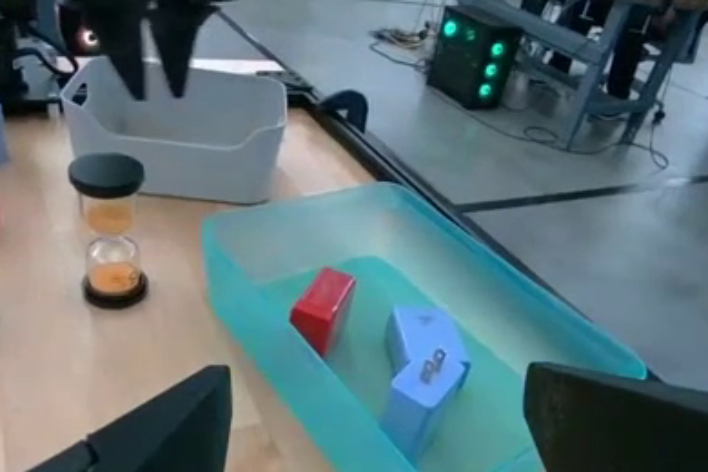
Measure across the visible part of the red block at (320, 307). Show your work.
True size ≈ 3.1 cm
Endpoints: (300, 297), (342, 319)
Size in the image = √((342 - 300)² + (319 - 297)²) = 47 px
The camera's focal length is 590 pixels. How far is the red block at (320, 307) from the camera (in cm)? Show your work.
Depth = focal length × true size / size in the image = 590 × 3.1 / 47 = 38.9 cm
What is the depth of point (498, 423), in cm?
39.0
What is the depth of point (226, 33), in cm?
386.9
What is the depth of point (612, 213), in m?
2.67
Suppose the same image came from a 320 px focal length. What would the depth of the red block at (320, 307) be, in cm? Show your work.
Depth = focal length × true size / size in the image = 320 × 3.1 / 47 = 21.1 cm
